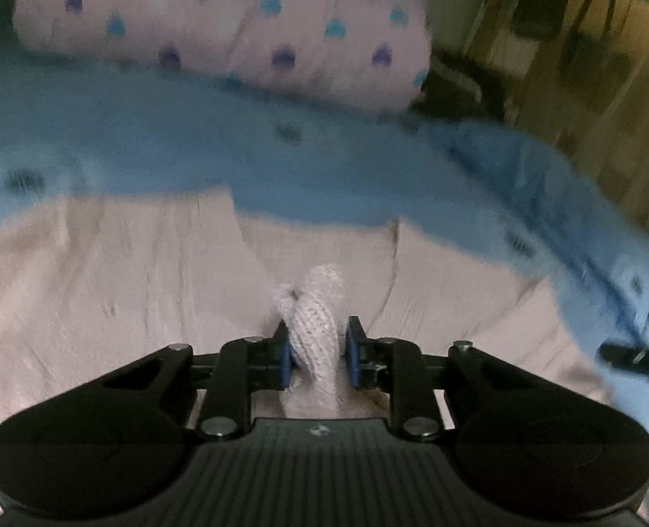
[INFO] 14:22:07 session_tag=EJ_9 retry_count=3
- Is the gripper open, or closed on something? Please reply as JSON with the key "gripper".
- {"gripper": "closed"}
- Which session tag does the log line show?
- EJ_9
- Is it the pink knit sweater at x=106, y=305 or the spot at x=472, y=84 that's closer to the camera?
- The pink knit sweater at x=106, y=305, by the look of it.
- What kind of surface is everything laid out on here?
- A blue patterned sheet
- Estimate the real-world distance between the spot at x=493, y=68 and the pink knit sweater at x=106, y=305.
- It comes to 1.406 m.
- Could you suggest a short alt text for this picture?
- A black two-fingered gripper pinches a bunched-up piece of pale knitted fabric above a blue sheet.
